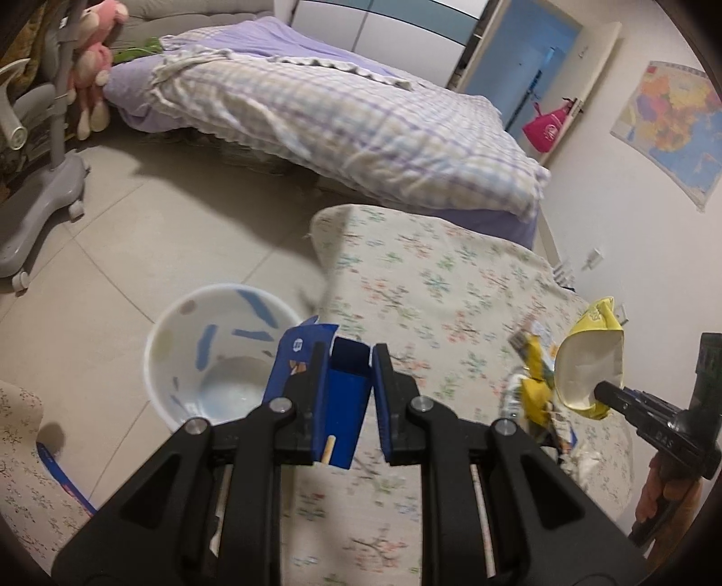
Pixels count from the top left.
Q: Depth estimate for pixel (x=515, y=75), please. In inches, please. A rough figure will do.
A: Around 97 inches.
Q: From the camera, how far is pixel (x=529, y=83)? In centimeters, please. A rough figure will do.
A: Around 245 centimeters.
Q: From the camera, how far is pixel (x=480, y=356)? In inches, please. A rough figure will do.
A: Around 13 inches.
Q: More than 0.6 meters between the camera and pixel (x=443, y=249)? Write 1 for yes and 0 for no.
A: 0
